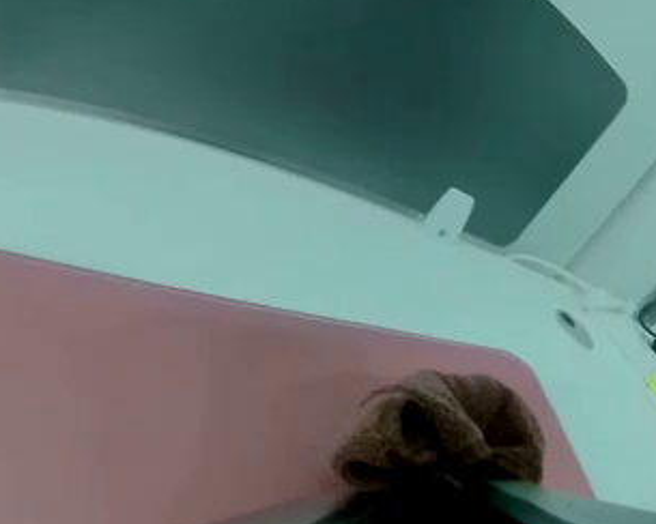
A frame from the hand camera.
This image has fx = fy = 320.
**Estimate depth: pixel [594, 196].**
Approximately 0.589 m

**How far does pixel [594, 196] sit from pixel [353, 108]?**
Approximately 0.654 m

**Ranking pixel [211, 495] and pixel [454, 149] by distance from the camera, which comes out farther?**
Pixel [454, 149]

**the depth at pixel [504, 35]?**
Approximately 0.231 m

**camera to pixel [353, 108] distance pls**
Approximately 0.284 m

